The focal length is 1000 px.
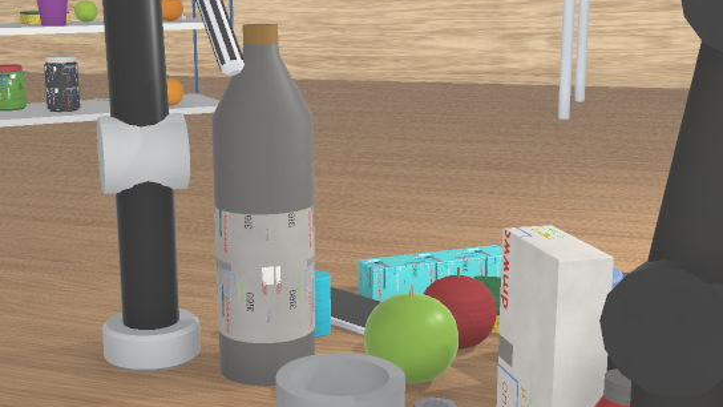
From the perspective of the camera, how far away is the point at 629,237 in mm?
1387

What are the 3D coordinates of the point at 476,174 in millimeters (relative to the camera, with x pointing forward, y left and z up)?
(1825, -207, 52)

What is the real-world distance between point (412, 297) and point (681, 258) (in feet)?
1.270

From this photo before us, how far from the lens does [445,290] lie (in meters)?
0.945

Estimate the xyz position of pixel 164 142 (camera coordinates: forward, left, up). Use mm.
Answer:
(876, 174, 53)

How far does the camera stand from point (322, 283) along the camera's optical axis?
0.986 m

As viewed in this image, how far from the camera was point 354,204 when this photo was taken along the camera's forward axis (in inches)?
62.54

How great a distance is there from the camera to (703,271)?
50.6cm

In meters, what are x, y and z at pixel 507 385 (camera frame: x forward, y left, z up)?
(0.744, -0.107, -0.134)

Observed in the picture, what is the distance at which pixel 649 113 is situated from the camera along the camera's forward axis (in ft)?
8.628

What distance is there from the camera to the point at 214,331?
1010 millimetres

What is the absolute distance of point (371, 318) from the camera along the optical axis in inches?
34.47

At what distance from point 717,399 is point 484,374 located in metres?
0.391

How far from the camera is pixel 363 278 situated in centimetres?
111.9
